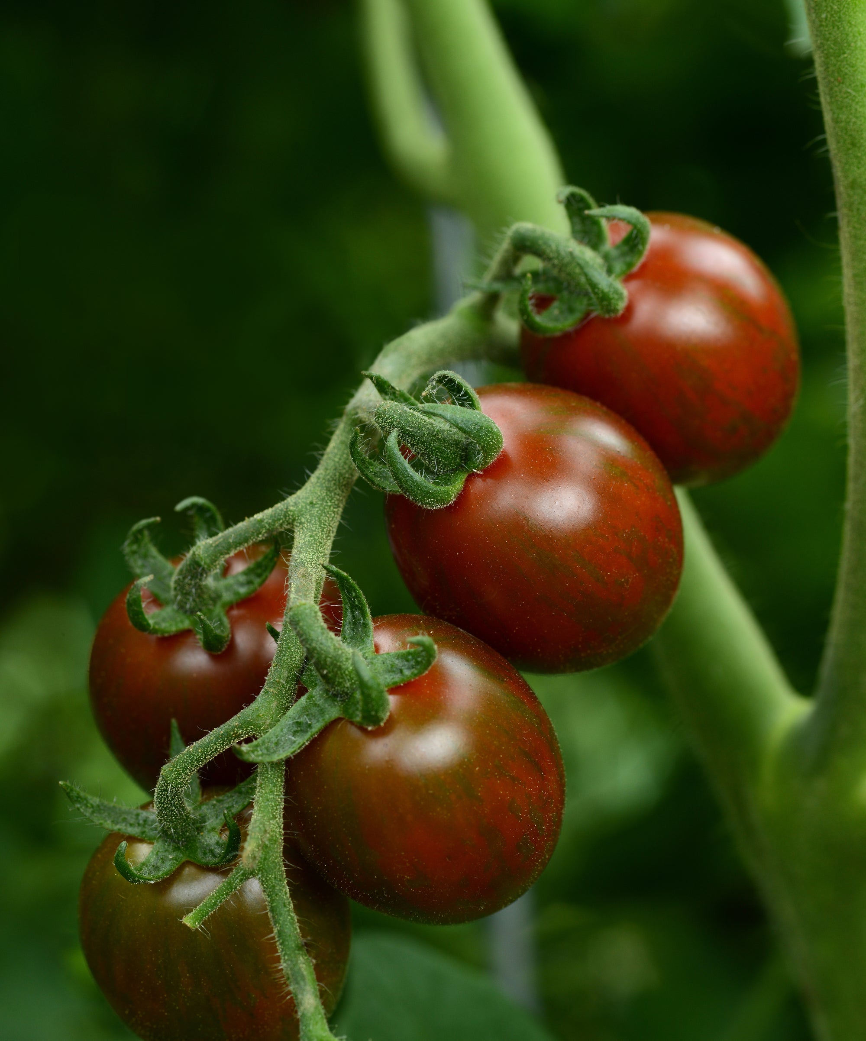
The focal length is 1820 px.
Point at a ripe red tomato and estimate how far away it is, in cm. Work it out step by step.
Position in the image: (434, 787)
Edges: (374, 906), (501, 658)
Size in pixels = sqrt((501 - 374)^2 + (906 - 658)^2) = 279 px
Physical size: about 3.1 cm
Distance = focal length * physical size / size in pixels = 1820 * 3.1 / 279 = 20.2 cm
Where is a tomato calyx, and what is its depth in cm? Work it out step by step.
Position in the image: (338, 674)
Edges: (266, 762), (372, 620)
Size in pixels = sqrt((372 - 266)^2 + (762 - 620)^2) = 177 px
Physical size: about 2.0 cm
Distance = focal length * physical size / size in pixels = 1820 * 2.0 / 177 = 20.6 cm
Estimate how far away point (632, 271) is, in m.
0.242
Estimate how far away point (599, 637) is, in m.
0.220
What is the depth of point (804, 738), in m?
0.270
